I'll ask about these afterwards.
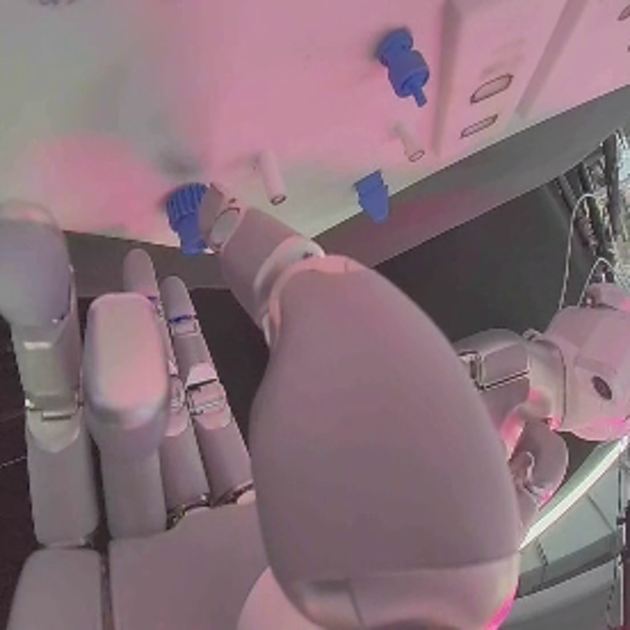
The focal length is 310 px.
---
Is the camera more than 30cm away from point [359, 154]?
no
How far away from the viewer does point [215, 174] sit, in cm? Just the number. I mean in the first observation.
12.5
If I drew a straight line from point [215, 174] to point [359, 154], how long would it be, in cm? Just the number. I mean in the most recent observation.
8.3
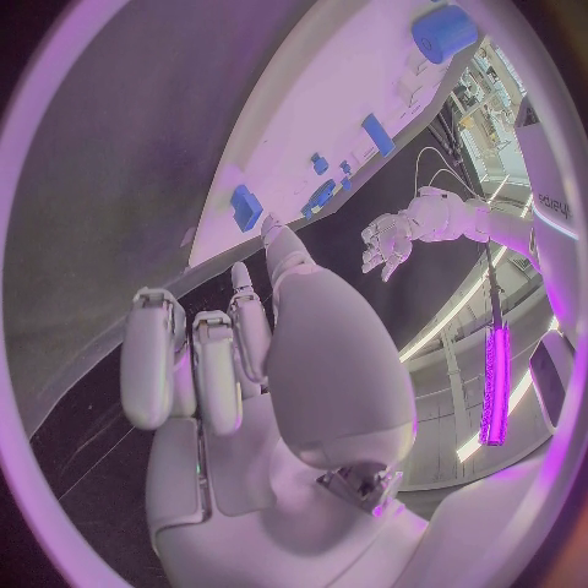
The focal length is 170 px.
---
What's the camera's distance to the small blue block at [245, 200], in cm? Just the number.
11.6
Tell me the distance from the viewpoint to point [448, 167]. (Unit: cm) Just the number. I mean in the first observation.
24.2
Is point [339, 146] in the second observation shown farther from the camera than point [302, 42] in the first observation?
yes
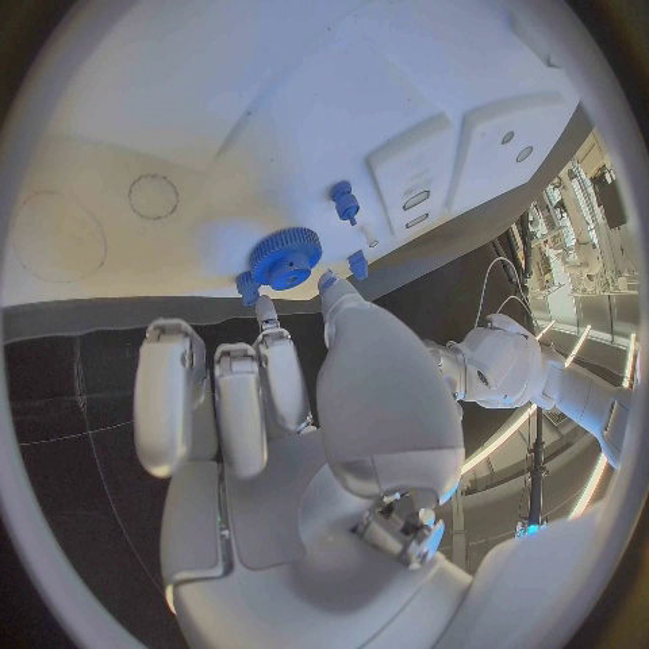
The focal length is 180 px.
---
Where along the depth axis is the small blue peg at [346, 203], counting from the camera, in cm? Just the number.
9.7
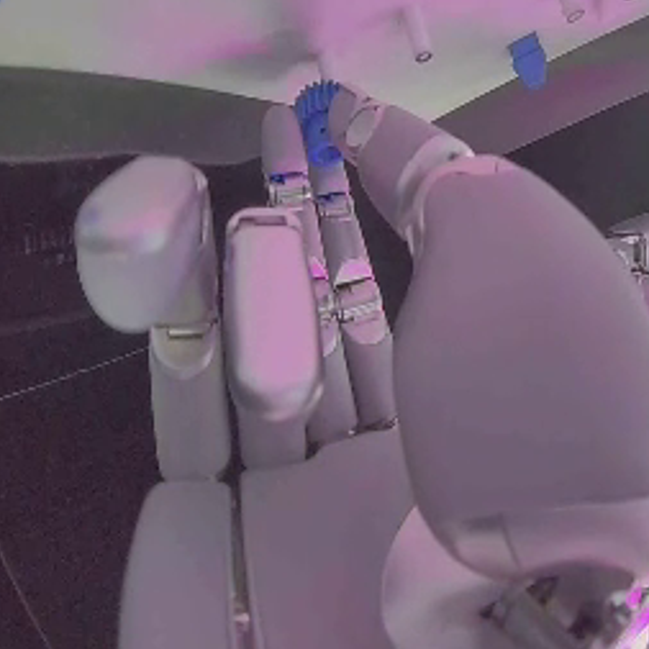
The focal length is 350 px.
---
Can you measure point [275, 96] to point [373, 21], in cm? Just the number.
5.9
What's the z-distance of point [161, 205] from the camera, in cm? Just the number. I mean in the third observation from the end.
8.1
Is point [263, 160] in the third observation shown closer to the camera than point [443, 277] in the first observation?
yes
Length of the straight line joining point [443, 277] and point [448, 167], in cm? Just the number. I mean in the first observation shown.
45.5
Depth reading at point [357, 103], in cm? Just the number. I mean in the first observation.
12.1
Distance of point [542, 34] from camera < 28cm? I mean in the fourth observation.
yes
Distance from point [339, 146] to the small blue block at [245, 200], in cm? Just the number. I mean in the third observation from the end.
11.6
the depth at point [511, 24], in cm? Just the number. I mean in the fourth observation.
12.9
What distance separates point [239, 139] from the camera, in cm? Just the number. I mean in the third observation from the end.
8.0
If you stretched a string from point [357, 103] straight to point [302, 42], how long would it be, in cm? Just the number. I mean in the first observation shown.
4.6
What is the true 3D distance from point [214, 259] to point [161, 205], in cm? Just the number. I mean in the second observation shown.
13.7
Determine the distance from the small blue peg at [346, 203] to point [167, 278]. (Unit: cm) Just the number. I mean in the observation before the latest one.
13.0
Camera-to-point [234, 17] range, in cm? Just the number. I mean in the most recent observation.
9.4
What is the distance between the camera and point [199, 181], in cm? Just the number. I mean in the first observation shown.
12.4
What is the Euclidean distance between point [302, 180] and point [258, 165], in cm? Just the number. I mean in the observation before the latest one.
2.6
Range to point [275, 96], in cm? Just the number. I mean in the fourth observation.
15.4
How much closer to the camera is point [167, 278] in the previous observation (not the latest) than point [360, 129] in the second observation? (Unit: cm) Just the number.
3.0
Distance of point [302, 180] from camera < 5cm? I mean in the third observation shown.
no
